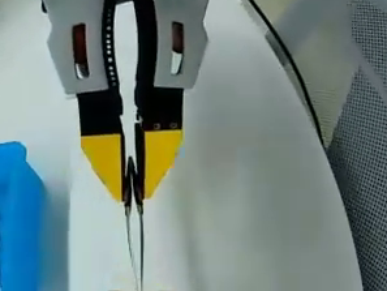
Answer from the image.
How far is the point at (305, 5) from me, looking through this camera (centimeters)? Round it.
Estimated at 29 centimeters.
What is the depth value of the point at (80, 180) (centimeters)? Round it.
Depth: 22 centimeters.
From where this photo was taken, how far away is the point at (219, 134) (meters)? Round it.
Roughly 0.26 meters.
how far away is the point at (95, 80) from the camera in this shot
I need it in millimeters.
Roughly 123 millimeters from the viewpoint.
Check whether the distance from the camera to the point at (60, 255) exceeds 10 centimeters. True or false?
true
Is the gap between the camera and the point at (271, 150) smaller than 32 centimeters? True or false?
true
